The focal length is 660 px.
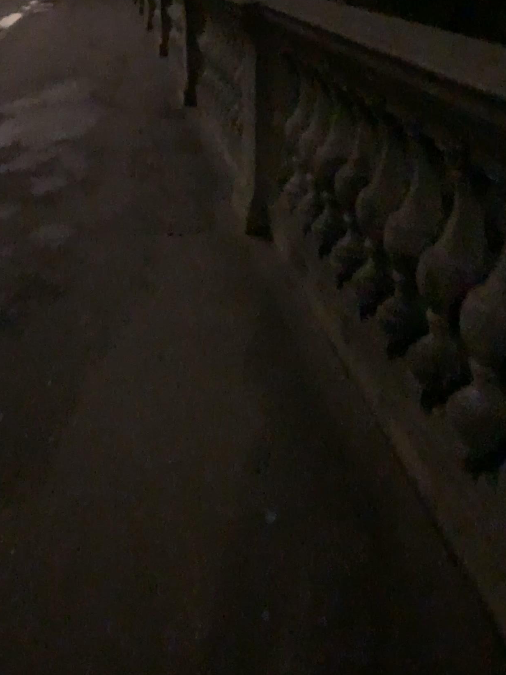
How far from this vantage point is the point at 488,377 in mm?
1541

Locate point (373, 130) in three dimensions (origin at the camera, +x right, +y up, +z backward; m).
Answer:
(0.40, 0.68, -2.19)

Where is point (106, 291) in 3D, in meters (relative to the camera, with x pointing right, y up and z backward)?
(-0.65, 0.20, -2.90)

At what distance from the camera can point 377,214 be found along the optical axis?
2.21 m

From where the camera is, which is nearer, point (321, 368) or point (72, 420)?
point (72, 420)

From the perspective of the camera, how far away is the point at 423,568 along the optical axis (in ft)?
5.20

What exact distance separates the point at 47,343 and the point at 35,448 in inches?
24.8

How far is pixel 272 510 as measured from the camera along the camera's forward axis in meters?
1.75

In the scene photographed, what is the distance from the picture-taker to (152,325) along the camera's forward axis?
262 centimetres

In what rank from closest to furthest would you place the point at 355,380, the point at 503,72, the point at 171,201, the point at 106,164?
the point at 503,72 < the point at 355,380 < the point at 171,201 < the point at 106,164

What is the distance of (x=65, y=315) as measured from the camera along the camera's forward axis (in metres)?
2.71

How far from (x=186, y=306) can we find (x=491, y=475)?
5.24 ft

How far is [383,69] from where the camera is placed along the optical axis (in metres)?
1.66

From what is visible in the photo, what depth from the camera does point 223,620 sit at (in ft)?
4.79

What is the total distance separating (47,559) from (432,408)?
105cm

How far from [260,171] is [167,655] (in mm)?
2479

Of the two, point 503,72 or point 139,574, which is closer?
point 503,72

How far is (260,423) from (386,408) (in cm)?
39

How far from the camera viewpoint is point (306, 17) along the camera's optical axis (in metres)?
2.32

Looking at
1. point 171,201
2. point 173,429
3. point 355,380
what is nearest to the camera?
point 173,429

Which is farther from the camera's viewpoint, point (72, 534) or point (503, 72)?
point (72, 534)

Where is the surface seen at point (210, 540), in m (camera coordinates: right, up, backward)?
(-0.11, -0.51, -1.66)

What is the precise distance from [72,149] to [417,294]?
3772mm
